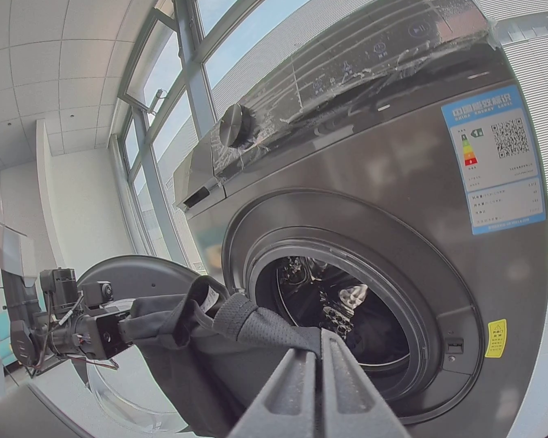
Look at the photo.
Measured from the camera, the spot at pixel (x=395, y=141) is 0.153 m away.
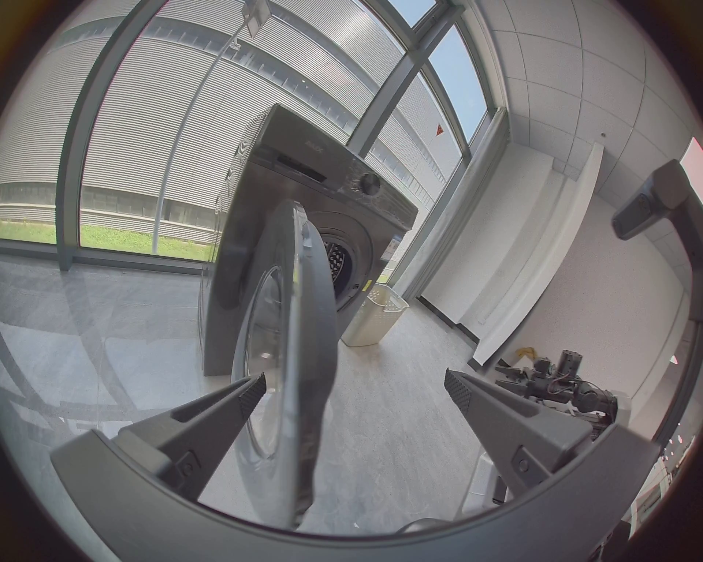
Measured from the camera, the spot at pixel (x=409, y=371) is 1.181 m away.
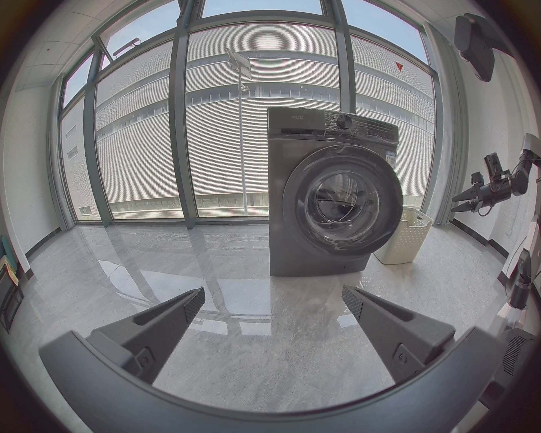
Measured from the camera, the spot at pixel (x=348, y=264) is 0.754 m away.
